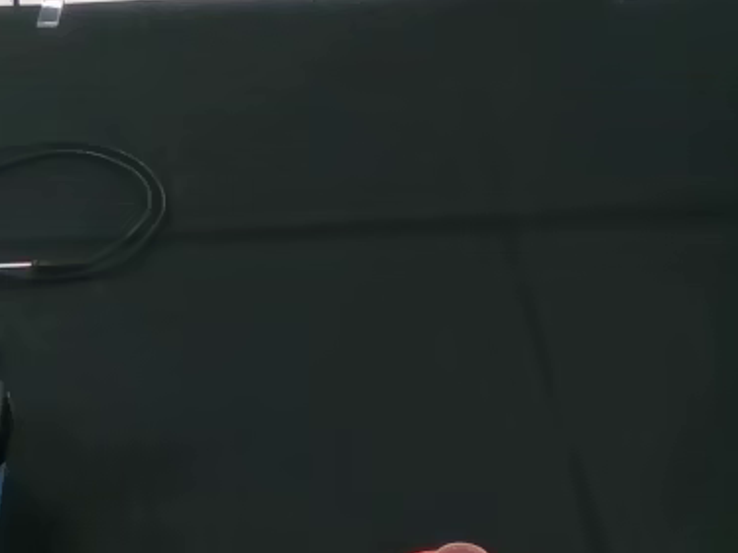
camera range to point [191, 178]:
83.8 cm.
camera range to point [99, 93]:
92.1 cm.
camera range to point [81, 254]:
77.3 cm.
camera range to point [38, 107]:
90.5 cm.
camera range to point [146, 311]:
73.2 cm.
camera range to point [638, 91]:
93.4 cm.
